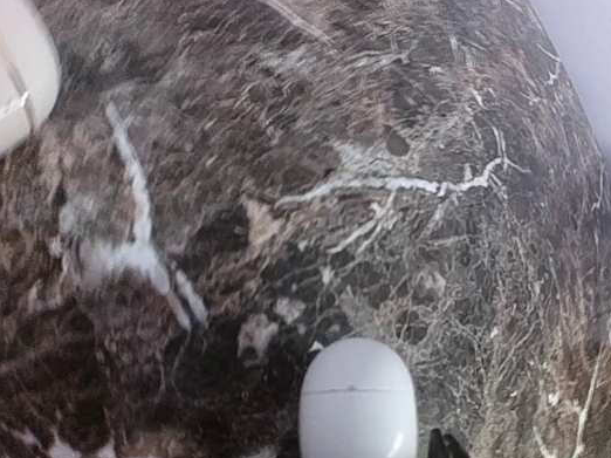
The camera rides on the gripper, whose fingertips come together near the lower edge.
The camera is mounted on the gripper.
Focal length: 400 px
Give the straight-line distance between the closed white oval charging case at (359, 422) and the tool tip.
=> 1.6 cm
